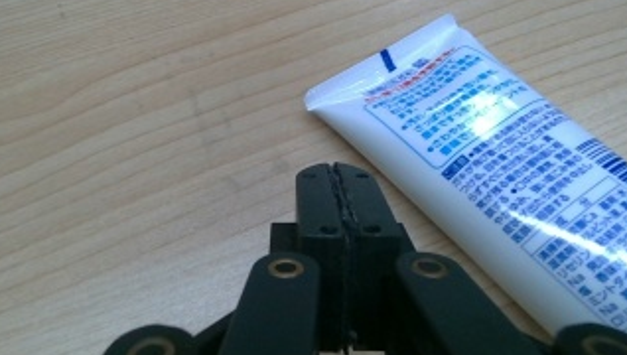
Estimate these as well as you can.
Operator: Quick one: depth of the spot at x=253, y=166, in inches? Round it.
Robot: 5 in or so.
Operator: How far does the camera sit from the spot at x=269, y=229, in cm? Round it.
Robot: Approximately 13 cm.
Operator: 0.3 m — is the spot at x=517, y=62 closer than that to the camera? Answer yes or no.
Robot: yes
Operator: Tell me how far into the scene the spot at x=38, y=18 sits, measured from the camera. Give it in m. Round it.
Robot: That's 0.17 m.
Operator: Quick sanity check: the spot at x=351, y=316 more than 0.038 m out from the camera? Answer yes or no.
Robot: yes
